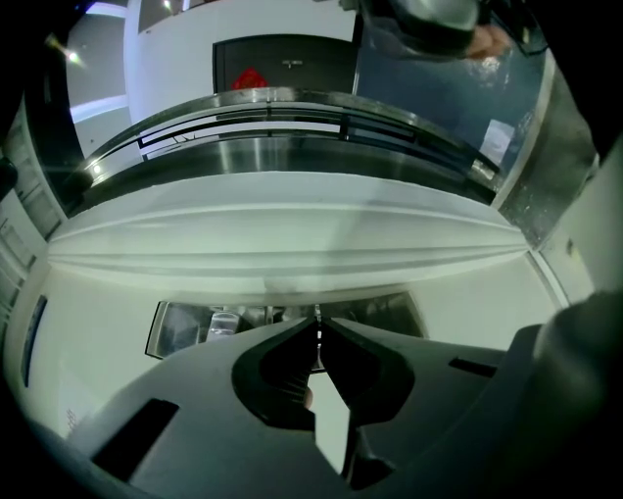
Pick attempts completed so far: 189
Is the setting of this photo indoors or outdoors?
Indoors
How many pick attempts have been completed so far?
A total of 189 pick attempts have been completed so far.
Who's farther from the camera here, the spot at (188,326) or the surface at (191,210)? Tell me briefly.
That's the surface at (191,210).
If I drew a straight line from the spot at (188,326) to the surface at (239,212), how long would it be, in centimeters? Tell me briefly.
roughly 15.3 centimeters
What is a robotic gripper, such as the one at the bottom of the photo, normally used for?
Grasping and holding objects
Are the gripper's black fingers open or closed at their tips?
The gripper is closed, with its fingertips together.
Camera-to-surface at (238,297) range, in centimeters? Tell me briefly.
The camera is 15.5 centimeters from the surface at (238,297).
